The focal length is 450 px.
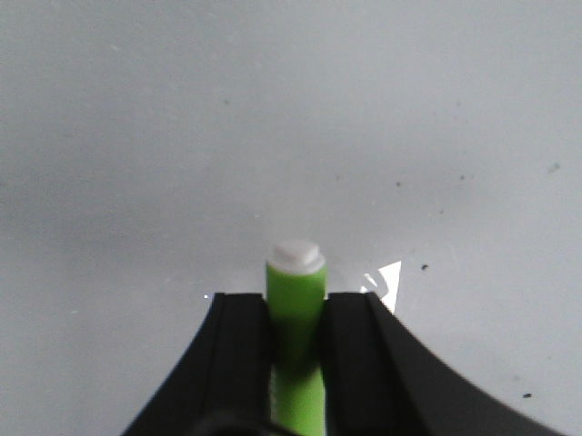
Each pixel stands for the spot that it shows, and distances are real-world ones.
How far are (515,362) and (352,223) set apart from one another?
0.078 metres

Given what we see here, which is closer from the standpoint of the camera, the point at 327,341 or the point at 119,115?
the point at 327,341

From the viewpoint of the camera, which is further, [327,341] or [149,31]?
[149,31]

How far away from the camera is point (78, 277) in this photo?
0.148m

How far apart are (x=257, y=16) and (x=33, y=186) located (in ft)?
0.284

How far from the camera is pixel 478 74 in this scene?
0.137m

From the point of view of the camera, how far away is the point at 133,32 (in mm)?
131

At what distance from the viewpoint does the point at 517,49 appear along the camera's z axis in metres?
0.136

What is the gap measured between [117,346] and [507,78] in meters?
0.153

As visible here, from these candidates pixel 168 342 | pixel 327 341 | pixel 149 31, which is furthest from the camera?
pixel 168 342

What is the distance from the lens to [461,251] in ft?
0.491

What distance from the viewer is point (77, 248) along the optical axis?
146 mm

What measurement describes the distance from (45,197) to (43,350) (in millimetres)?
53

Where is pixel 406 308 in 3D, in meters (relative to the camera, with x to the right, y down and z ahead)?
(0.040, 0.035, 0.154)

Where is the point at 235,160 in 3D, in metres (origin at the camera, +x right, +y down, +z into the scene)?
(-0.017, -0.015, 0.141)

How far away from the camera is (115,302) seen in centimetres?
15.0

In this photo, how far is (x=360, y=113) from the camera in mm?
139

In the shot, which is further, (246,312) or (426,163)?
(426,163)

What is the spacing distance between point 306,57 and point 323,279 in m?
0.068

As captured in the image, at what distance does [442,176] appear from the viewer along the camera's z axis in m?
0.144

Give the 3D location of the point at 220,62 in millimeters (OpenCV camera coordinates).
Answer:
(-20, -43, 134)

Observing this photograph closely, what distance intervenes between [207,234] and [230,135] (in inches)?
1.30

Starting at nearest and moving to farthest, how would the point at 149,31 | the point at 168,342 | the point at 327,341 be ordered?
the point at 327,341
the point at 149,31
the point at 168,342
